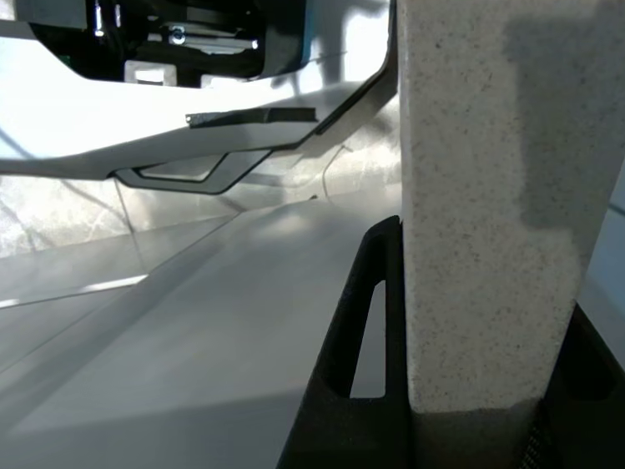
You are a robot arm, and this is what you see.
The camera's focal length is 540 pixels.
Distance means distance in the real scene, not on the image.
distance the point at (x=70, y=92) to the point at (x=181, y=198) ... 0.326m
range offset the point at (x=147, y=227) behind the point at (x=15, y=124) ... 0.308m
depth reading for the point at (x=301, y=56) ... 0.662m
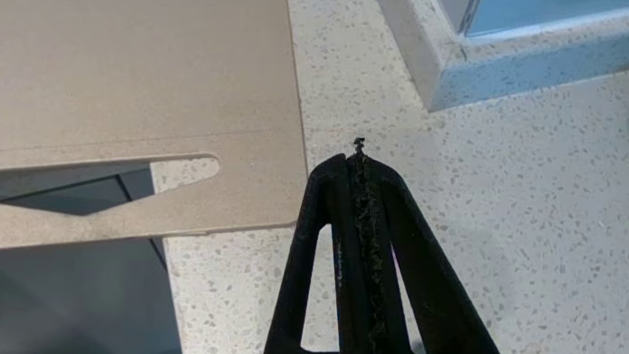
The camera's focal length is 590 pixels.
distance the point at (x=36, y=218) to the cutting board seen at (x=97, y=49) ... 0.123m
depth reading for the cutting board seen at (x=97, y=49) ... 0.374m
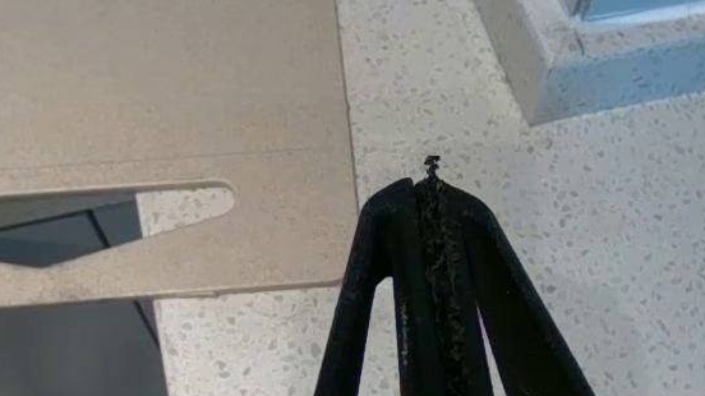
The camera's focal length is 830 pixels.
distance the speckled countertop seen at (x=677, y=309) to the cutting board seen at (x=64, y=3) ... 0.303m
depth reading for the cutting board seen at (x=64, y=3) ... 0.386m
